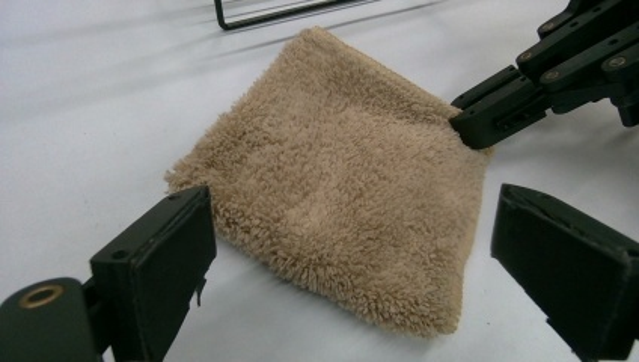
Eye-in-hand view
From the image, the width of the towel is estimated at 13 centimetres.
